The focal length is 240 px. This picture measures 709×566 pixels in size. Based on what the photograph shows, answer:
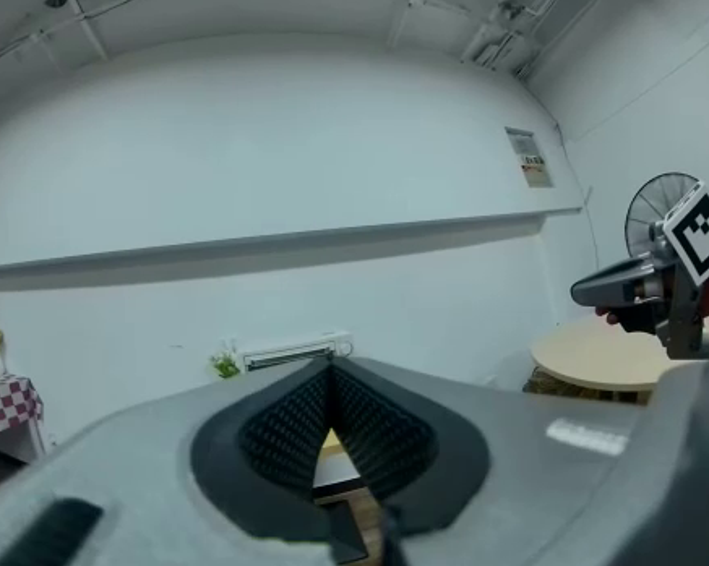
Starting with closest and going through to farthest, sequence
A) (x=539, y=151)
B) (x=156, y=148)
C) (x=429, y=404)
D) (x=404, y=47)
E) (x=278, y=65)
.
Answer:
(x=429, y=404) < (x=156, y=148) < (x=278, y=65) < (x=404, y=47) < (x=539, y=151)

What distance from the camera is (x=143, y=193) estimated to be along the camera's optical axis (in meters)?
0.92

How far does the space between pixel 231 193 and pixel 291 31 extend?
4.731ft

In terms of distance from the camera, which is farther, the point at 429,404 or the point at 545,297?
the point at 545,297

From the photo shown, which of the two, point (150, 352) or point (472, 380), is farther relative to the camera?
point (472, 380)

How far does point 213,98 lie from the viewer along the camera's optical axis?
1.04 m

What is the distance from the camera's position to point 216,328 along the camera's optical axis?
1.14 meters

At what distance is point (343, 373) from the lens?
0.11 m

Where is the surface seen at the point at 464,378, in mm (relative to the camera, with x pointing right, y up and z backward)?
(693, -611, -1492)

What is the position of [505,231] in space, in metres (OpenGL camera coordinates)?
(1.132, 0.352, -1.683)

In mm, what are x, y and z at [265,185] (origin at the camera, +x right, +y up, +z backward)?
(-439, 478, -1092)

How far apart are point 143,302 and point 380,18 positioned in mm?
2521

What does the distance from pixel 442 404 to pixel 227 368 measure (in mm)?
1259

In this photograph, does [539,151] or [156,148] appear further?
[539,151]

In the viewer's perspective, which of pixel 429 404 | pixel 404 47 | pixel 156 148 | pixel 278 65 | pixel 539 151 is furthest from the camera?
pixel 539 151

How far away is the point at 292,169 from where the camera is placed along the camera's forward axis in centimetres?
113.7

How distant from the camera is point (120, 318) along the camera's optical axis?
0.99 meters

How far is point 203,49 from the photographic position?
1.02 m

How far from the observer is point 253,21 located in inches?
40.91

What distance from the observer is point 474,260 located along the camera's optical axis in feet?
5.17

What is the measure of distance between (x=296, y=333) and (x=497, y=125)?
2.13m

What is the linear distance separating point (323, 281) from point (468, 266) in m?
0.94

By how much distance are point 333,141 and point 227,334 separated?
1.19m
